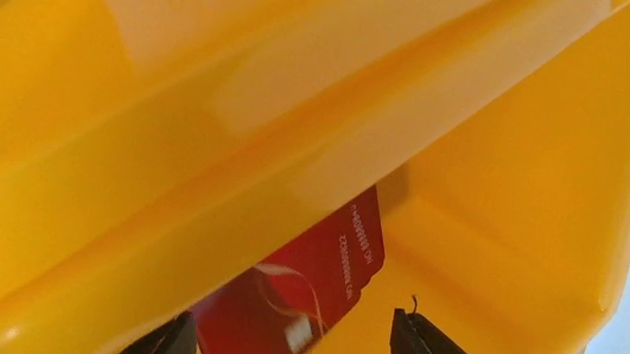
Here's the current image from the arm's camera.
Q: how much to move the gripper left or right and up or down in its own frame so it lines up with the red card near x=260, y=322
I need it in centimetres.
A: left by 0.9cm / down by 2.2cm
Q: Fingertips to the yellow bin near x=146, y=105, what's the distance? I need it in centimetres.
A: 7.1cm
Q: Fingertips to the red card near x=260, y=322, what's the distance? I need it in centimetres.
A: 3.6cm
